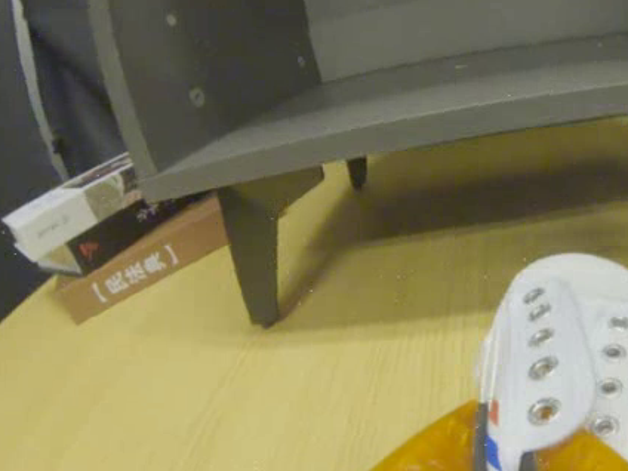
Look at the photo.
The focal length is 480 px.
I need to know which of the point at x=418, y=166 and the dark grey cabinet at x=419, y=48 is farther from the camera.
(a) the dark grey cabinet at x=419, y=48
(b) the point at x=418, y=166
b
Find the distance between the point at x=203, y=110 and the camera.
(a) 17.2 cm
(b) 30.6 cm
b
What's the as-the-crow-flies distance from the point at x=117, y=328 to the dark grey cabinet at x=419, y=48?
(a) 41.6 cm
(b) 81.5 cm
a
Estimate the true distance between the point at x=203, y=110 and the point at x=418, y=166.
(a) 30.6 cm
(b) 20.1 cm
(c) 13.3 cm
a
please estimate depth for the point at x=139, y=445
(a) 217.3 cm
(b) 104.7 cm
(c) 50.5 cm
(d) 24.3 cm
d
How far into the scene is the point at x=522, y=0, counting from the camera?
(a) 81.2 cm
(b) 17.7 cm
(c) 8.3 cm
(d) 37.9 cm
d
Can you tell if the point at x=225, y=216 is closer to the camera than the point at x=141, y=304?
(a) No
(b) Yes
b
